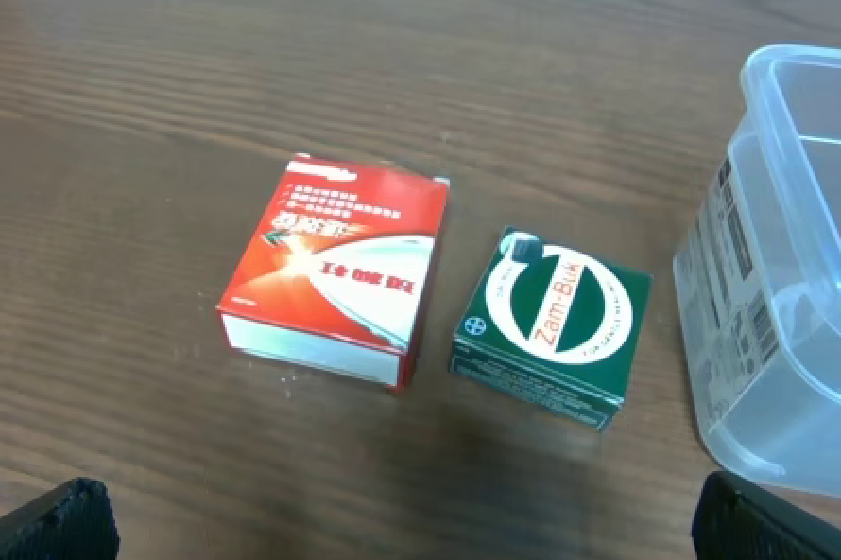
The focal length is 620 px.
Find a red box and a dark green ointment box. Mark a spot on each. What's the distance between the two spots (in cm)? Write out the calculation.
Red box: at (324, 290), depth ≈ 22.7 cm
Dark green ointment box: at (550, 320), depth ≈ 22.7 cm
Gap in the image plane ≈ 8.4 cm
Depth gap = 22.7 − 22.7 = 0.0 cm
Total distance = √(gap in the image plane² + depth gap²) = √(8.4² + 0.0²) = 8.4 cm
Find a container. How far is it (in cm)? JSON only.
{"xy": [832, 260], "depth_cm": 15.3}
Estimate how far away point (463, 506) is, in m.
0.211
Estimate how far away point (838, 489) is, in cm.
21.4
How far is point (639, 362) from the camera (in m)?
0.249
